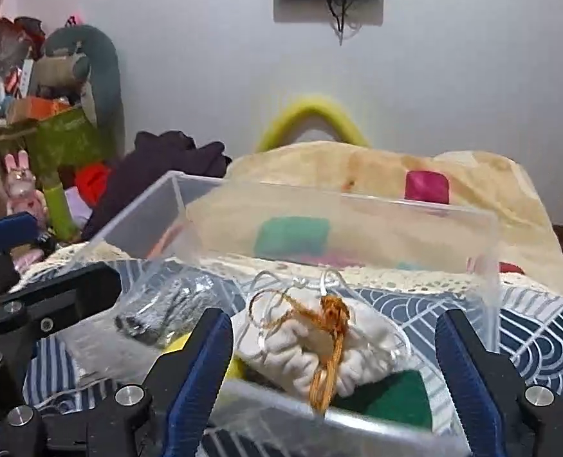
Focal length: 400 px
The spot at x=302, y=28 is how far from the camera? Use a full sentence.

The z-distance from the camera to the spot at x=302, y=28 is 54 in.

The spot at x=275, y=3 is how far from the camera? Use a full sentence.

The z-distance from the camera to the spot at x=275, y=3 is 53 in.

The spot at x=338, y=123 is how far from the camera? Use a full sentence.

The z-distance from the camera to the spot at x=338, y=123 is 59 in.

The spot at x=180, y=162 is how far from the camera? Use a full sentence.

The z-distance from the camera to the spot at x=180, y=162 is 35 in.

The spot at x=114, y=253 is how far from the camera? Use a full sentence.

The z-distance from the camera to the spot at x=114, y=253 is 11 in.

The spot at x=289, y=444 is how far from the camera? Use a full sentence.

The z-distance from the camera to the spot at x=289, y=444 is 7 in.

